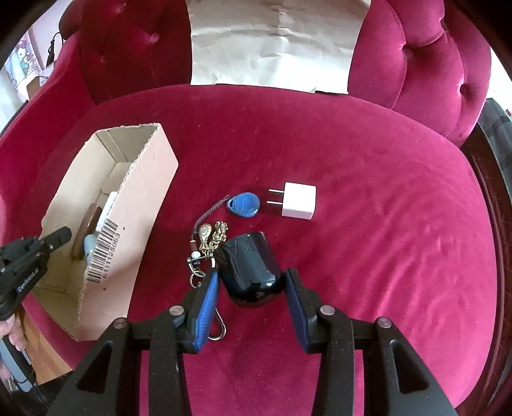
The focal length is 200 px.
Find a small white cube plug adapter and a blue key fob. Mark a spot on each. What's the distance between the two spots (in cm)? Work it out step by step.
Small white cube plug adapter: at (299, 197), depth ≈ 17.4 cm
Blue key fob: at (244, 205), depth ≈ 19.6 cm
Gap in the image plane ≈ 5.1 cm
Depth gap = 19.6 - 17.4 = 2.2 cm
Total distance = sqrt(gap in the image plane^2 + depth gap^2) = sqrt(5.1^2 + 2.2^2) = 5.6 cm
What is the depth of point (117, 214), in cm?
13.5
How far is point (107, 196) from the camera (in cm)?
21.0
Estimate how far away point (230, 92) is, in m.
0.29
